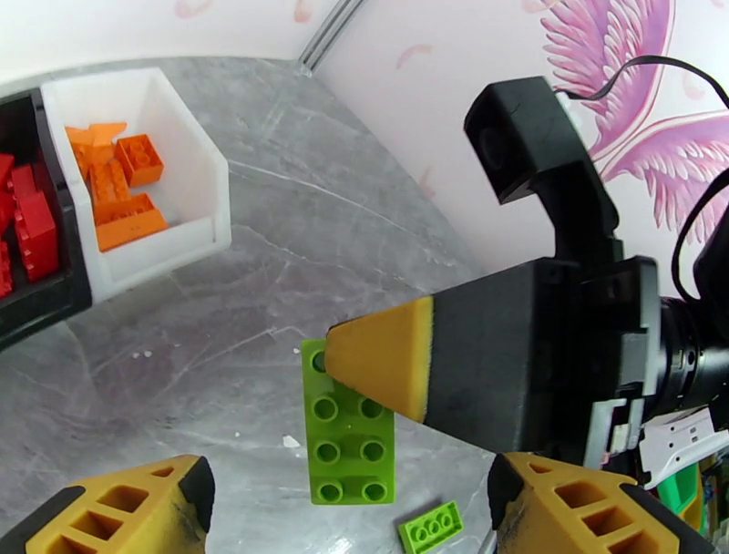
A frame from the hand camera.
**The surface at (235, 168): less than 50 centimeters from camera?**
yes

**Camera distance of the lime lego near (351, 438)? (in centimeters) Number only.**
12.5

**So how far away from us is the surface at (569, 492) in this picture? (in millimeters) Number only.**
69

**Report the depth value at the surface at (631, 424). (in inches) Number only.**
3.4

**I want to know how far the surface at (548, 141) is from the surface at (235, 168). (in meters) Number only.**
0.329

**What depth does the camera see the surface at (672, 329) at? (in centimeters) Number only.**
11.0

